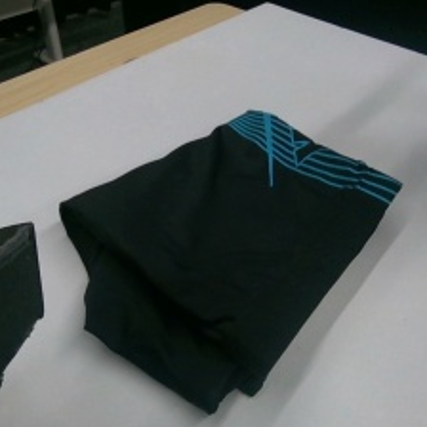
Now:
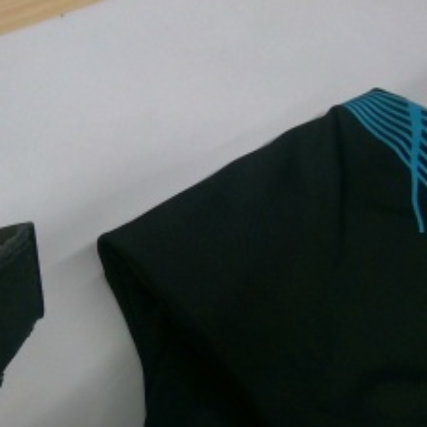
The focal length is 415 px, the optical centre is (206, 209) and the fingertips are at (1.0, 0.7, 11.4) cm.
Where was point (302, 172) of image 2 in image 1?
[189, 162]
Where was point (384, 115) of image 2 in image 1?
[249, 124]
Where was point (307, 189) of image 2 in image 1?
[191, 170]
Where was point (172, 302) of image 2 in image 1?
[99, 226]
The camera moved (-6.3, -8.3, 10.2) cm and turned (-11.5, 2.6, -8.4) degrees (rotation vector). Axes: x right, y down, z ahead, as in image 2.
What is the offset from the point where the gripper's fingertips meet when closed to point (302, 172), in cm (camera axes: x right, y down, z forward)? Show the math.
Match in image 1: (189, 162)
Lens distortion: small
Without the rotation = (189, 162) rotated by (11.5, -2.6, 8.4) degrees = (183, 71)
Disparity in x = 183 - 302 = -119 px
Pixels from centre = 183 - 206 = -23 px
Depth = (focal length * move right - pixels from centre * move ahead) / disparity = (415 * (-6.3) - (-23) * 10.2) / (-119) = (-2614.5 - (-234.6)) / (-119) = -2379.9 / (-119) = 20.0 cm
Right of the camera = (x - centre x) * depth / focal length = (302 - 206) * 20.0 / 415 = 4.6 cm
Down from the camera = (y - centre y) * depth / focal length = (172 - 209) * 20.0 / 415 = -1.8 cm
From the fingertips = (right, down, depth) - fingertips = (4.6, -1.8, 20.0) - (1.0, 0.7, 11.4) = (3.6, -2.5, 8.6) cm
Would closing now pinch that exact spot? no
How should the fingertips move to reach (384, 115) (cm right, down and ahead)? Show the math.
Match in image 1: (249, 124)
Lens distortion: small
Without the rotation = (249, 124) rotated by (11.5, -2.6, 8.4) degrees = (251, 40)
Disparity in x = 251 - 384 = -133 px
Pixels from centre = 251 - 206 = 45 px
Depth = (focal length * move right - pixels from centre * move ahead) / disparity = (415 * (-6.3) - 45 * 10.2) / (-133) = (-2614.5 - 459) / (-133) = -3073.5 / (-133) = 23.1 cm
Right of the camera = (x - centre x) * depth / focal length = (384 - 206) * 23.1 / 415 = 9.9 cm
Down from the camera = (y - centre y) * depth / focal length = (115 - 209) * 23.1 / 415 = -5.2 cm
From the fingertips = (right, down, depth) - fingertips = (9.9, -5.2, 23.1) - (1.0, 0.7, 11.4) = (8.9, -5.9, 11.7) cm
Would closing now pinch that exact spot? no
